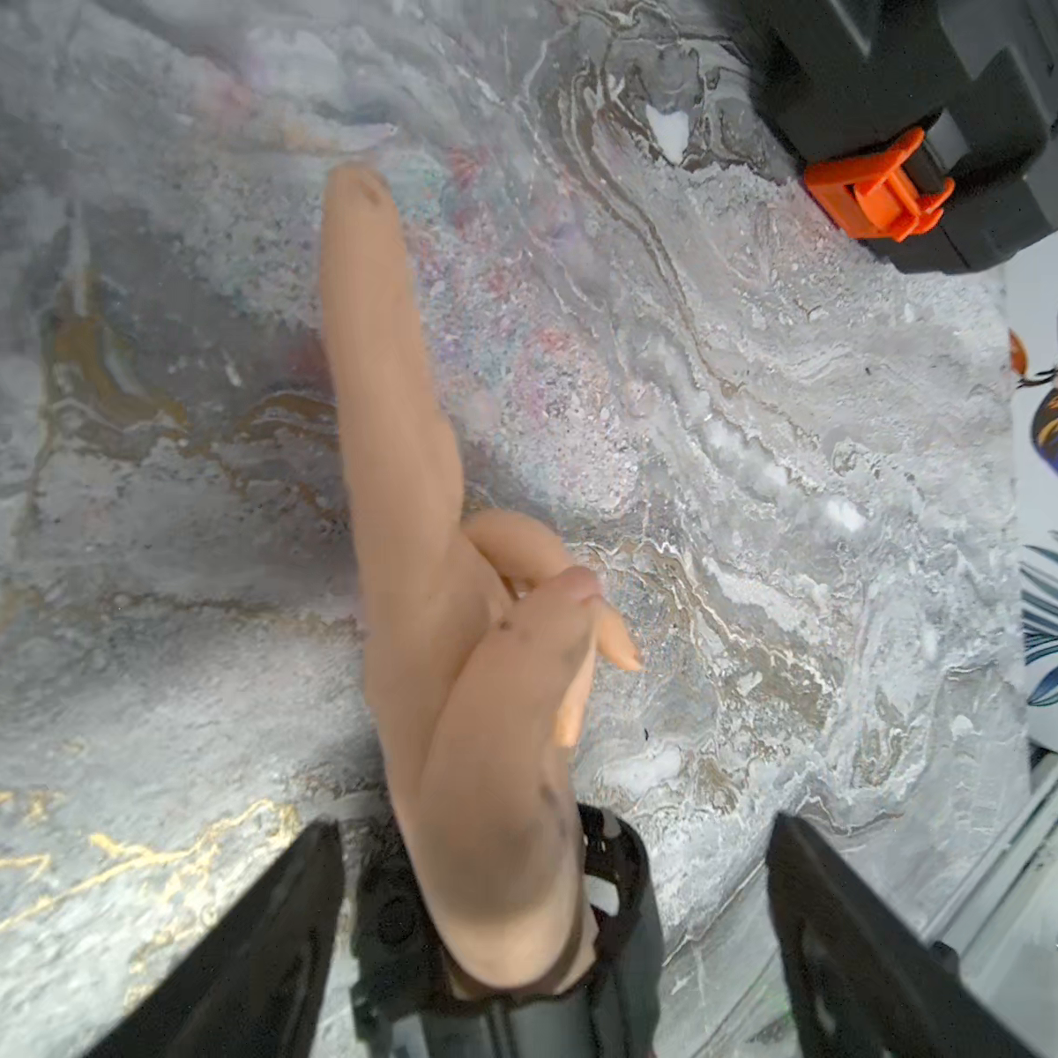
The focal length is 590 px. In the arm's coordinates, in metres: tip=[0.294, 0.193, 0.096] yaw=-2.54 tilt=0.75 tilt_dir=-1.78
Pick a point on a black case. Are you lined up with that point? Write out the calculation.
Black case: at (986, 71)
Where the gripper would land if lowered vertically: (391, 712)
Gap right in the picture ~ 0.188 m
Gap up in the picture ~ 0.205 m
Picture right, in the arm's axes = (cos(yaw), sin(yaw)) = (cos(-2.54), sin(-2.54)) = (-0.824, -0.566)
Picture up, in the arm's axes = (-sin(yaw), cos(yaw)) = (0.566, -0.824)
Move = gap right * picture right + gap up * picture up = 0.188 * (-0.824, -0.566) + 0.205 * (0.566, -0.824) = (-0.039, -0.275) m
Goal = tip + move = (0.294, 0.193) + (-0.039, -0.275) = (0.255, -0.082) m
Distance to move = sqrt((-0.039)**2 + (-0.275)**2) = 0.278 m
Lined up (within 0.02 m)? 0.278 >= 0.02, so no
